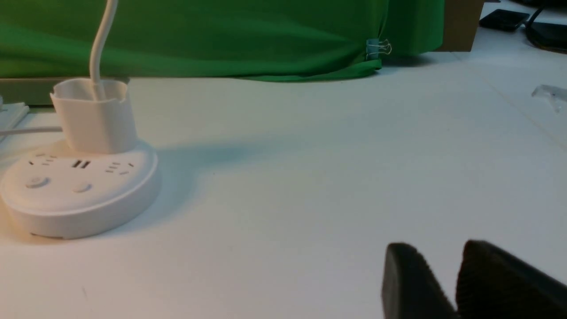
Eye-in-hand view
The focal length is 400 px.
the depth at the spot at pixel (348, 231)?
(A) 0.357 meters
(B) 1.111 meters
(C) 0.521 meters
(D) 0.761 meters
(A) 0.357 meters
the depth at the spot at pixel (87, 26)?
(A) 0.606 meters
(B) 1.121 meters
(A) 0.606 meters
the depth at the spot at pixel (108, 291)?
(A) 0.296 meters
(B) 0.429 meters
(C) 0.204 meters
(A) 0.296 meters
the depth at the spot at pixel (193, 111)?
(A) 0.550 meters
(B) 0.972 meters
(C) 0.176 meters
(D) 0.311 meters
(A) 0.550 meters
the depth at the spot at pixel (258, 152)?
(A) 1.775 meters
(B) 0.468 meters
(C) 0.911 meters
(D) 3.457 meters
(B) 0.468 meters
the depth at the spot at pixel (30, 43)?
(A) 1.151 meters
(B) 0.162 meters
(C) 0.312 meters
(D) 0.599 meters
(D) 0.599 meters
